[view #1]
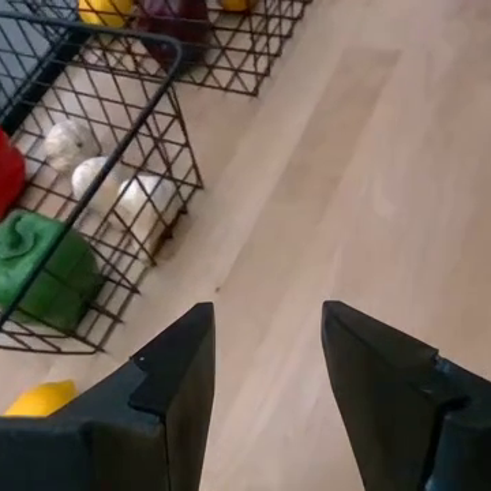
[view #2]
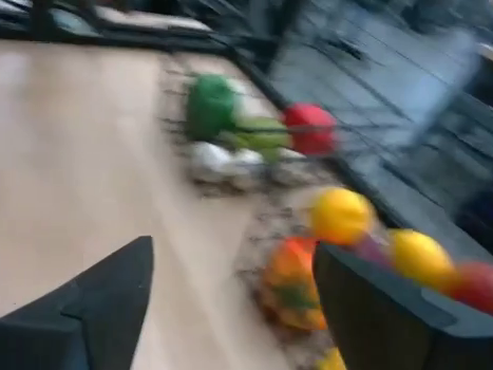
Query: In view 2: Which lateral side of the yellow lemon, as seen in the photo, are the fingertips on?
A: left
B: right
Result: A
